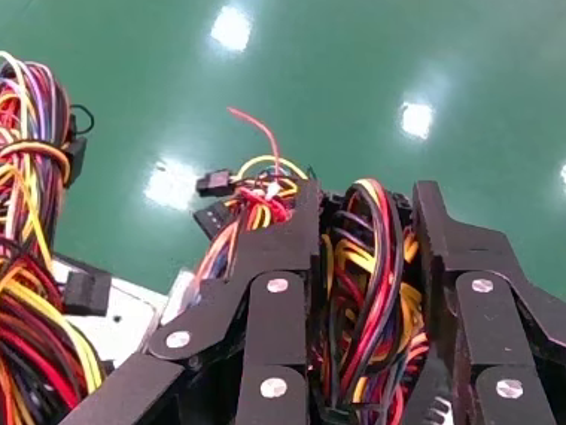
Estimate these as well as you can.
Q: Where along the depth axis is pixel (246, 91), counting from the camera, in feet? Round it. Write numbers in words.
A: Six feet
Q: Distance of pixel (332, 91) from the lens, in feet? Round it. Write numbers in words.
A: Six feet
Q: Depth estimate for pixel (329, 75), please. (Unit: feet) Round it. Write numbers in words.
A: Six feet
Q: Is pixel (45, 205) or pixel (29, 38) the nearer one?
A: Pixel (45, 205)
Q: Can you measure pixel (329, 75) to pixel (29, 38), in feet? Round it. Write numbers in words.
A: Three feet
